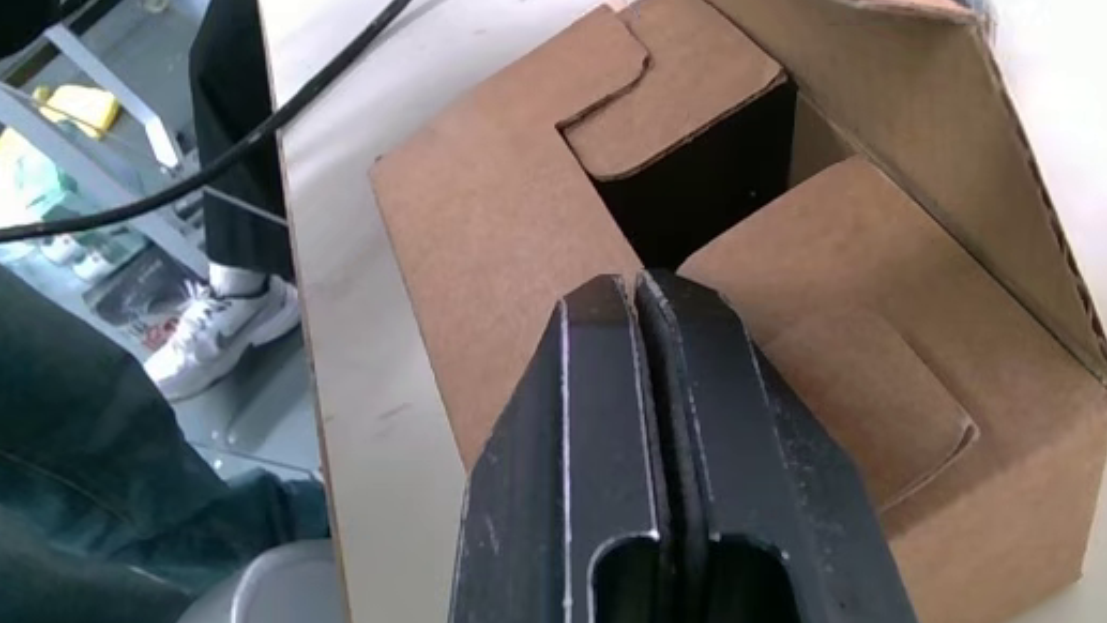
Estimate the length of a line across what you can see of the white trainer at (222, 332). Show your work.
Physical span ≈ 12.4 cm
Edge pixels: (195, 293), (240, 358)
Span in pixels = √((240 − 195)² + (358 − 293)²) = 79 px
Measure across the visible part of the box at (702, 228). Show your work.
Physical span ≈ 11.3 cm
Edge pixels: (470, 95), (1104, 457)
Span in pixels = √((1104 − 470)² + (457 − 95)²) = 730 px
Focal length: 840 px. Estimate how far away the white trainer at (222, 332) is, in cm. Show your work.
Distance from the camera = focal length × physical span / span in pixels = 840 × 12.4 / 79 = 131.8 cm
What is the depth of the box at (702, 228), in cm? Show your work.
Distance from the camera = focal length × physical span / span in pixels = 840 × 11.3 / 730 = 13.0 cm
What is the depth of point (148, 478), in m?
0.817
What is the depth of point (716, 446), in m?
0.064
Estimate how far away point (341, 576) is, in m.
0.192
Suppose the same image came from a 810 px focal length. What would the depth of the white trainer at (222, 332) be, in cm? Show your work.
Distance from the camera = focal length × physical span / span in pixels = 810 × 12.4 / 79 = 127.1 cm
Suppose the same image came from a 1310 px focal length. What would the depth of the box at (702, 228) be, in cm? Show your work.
Distance from the camera = focal length × physical span / span in pixels = 1310 × 11.3 / 730 = 20.3 cm
